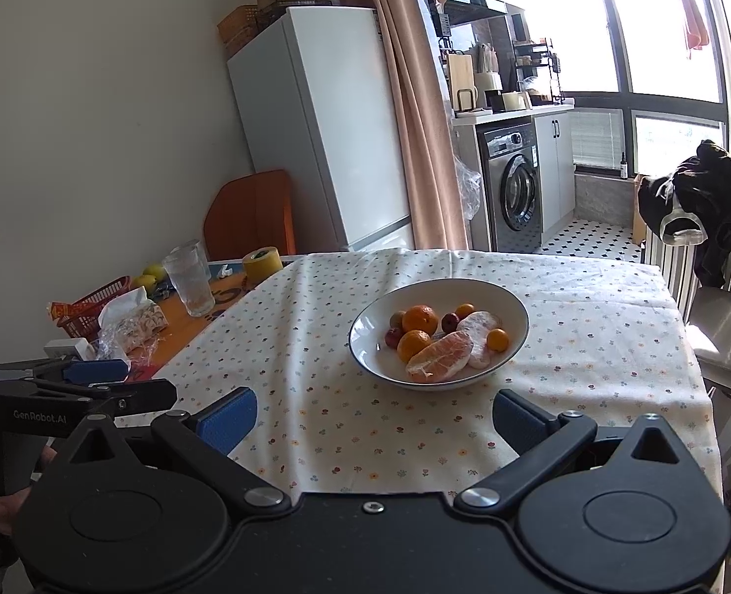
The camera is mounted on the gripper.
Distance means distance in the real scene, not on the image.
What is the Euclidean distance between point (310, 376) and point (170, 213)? 1.21 m.
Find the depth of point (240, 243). 1.38 m.
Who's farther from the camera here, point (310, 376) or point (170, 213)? Point (170, 213).
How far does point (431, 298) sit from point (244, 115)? 1.30 m.
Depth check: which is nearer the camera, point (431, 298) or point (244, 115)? Point (431, 298).
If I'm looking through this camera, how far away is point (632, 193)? 2.04 m.
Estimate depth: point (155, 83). 1.11 m.
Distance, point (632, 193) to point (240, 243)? 2.53 m.
